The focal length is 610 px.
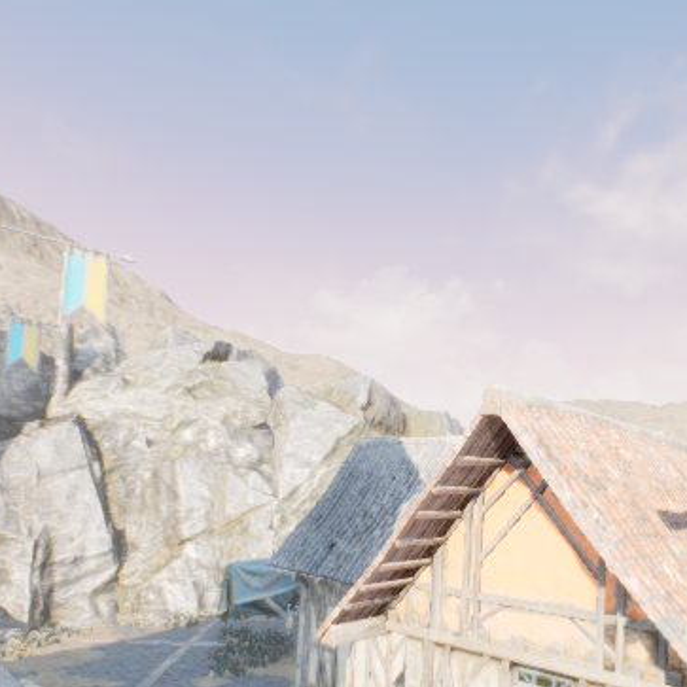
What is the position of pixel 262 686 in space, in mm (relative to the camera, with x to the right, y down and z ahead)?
(-2094, 8867, 14838)

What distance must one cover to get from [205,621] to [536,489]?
19071 mm

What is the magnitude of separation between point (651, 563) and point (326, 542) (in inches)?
328

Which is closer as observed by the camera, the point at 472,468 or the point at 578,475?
the point at 578,475

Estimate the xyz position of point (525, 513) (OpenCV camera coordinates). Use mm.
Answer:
(2139, 2011, 6658)

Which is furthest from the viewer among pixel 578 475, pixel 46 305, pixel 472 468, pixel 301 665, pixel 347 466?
pixel 46 305

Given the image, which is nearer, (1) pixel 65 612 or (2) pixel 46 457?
(1) pixel 65 612

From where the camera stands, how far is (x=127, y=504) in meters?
37.7

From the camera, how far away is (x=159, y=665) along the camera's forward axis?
54.7ft

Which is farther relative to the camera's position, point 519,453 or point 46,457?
point 46,457

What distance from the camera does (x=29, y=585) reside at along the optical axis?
33.3 meters

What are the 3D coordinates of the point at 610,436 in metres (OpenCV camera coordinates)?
(3.65, 1.27, 7.73)

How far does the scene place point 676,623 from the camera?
15.1 ft

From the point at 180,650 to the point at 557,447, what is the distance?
642 inches

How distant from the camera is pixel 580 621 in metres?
5.85

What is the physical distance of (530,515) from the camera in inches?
260

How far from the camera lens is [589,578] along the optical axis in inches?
233

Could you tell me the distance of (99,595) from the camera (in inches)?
1344

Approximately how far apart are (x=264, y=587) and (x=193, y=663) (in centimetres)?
457

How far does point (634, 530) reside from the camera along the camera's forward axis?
568cm

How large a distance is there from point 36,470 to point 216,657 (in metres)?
24.6

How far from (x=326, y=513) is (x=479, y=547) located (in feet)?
23.2

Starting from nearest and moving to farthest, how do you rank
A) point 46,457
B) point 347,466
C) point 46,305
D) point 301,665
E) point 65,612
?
point 301,665 → point 347,466 → point 65,612 → point 46,457 → point 46,305
